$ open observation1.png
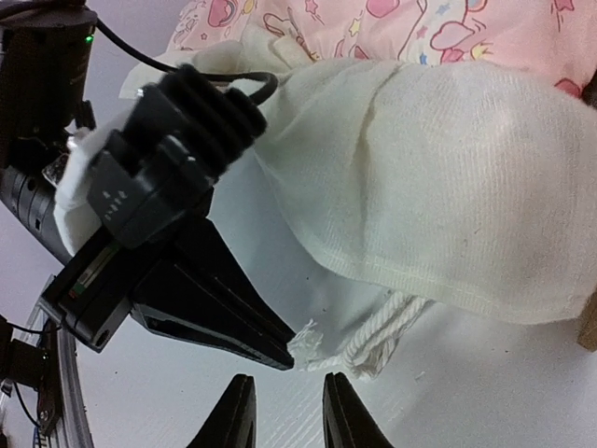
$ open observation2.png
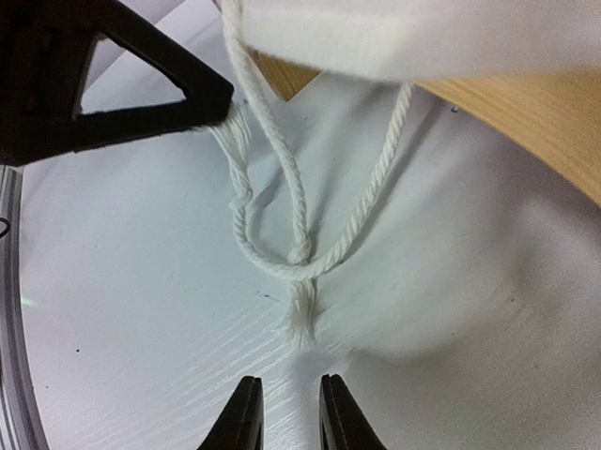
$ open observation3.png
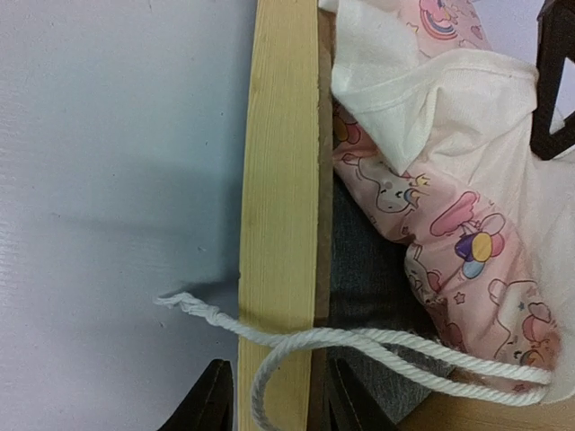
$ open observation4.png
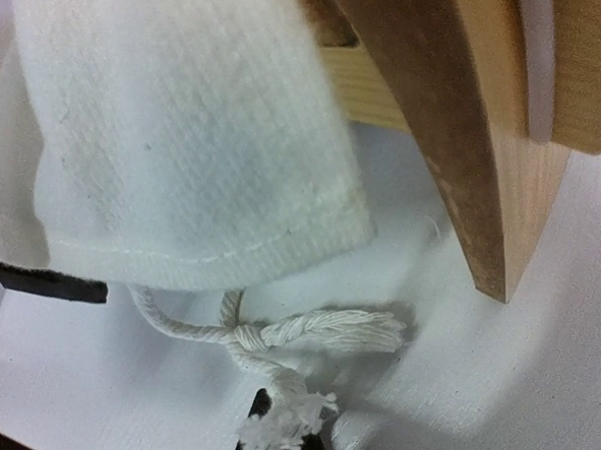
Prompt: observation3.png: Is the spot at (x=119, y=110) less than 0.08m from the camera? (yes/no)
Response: No.

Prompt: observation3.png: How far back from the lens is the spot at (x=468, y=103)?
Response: Approx. 0.134m.

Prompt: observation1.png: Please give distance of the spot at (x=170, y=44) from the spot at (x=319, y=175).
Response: Approx. 0.309m.

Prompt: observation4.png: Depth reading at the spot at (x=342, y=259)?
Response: Approx. 0.109m.

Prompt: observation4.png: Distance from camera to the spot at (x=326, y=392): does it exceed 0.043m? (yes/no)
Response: Yes.

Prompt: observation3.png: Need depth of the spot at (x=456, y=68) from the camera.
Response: Approx. 0.131m.

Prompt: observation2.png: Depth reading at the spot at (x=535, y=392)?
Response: Approx. 0.079m.

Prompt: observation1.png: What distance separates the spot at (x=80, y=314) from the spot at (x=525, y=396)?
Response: Approx. 0.188m.

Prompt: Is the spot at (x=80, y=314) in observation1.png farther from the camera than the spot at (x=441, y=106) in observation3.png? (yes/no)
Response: No.

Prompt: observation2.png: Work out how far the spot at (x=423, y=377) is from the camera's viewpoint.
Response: Approx. 0.098m.

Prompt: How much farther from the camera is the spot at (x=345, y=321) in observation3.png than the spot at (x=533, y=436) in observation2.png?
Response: 0.141m.

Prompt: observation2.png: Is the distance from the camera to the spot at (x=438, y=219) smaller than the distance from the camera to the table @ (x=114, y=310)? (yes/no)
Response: Yes.

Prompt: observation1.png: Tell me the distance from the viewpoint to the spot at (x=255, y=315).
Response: Approx. 0.138m.

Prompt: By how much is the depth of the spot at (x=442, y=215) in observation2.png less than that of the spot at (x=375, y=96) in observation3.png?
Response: 0.020m.

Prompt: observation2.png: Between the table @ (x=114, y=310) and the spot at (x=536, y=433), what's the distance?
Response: Approx. 0.210m.

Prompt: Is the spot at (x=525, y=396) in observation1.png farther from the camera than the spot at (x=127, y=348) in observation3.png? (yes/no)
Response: No.

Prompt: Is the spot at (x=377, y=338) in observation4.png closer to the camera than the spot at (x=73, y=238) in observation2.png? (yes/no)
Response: Yes.

